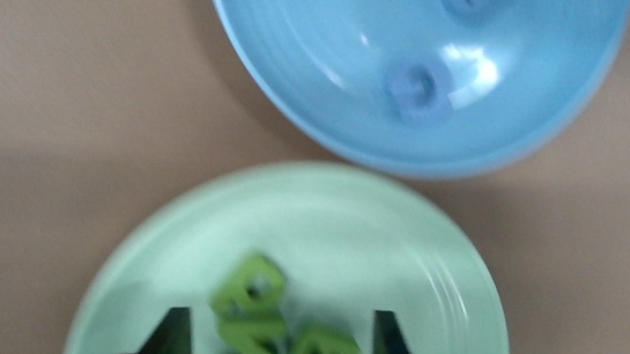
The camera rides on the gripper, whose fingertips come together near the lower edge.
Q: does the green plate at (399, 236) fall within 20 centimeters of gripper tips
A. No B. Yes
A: B
